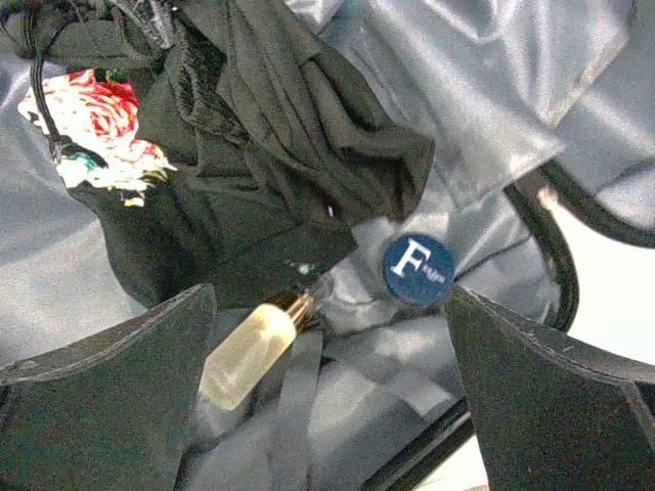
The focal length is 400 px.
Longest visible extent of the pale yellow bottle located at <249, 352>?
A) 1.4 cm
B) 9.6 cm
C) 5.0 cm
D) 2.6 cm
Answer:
B)
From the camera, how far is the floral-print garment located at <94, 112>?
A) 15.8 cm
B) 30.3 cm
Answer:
B)
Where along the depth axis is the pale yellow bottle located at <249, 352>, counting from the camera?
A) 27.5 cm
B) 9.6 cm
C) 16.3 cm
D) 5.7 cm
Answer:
A)
